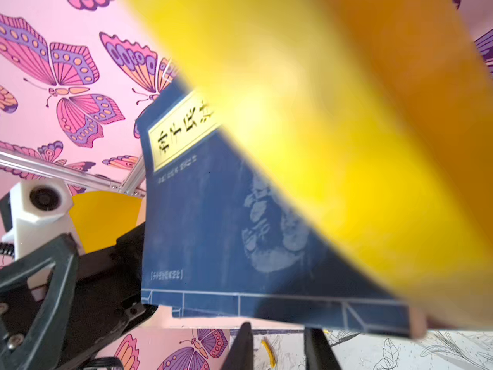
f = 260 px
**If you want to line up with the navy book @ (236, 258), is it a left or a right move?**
Left, judging by the image.

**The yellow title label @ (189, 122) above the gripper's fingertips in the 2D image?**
Yes.

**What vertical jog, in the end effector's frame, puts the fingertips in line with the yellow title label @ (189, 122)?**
It's 0.049 m up in the gripper's frame.

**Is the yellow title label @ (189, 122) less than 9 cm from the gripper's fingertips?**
No.

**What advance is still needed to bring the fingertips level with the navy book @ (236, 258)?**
The navy book @ (236, 258): 0.034 m.

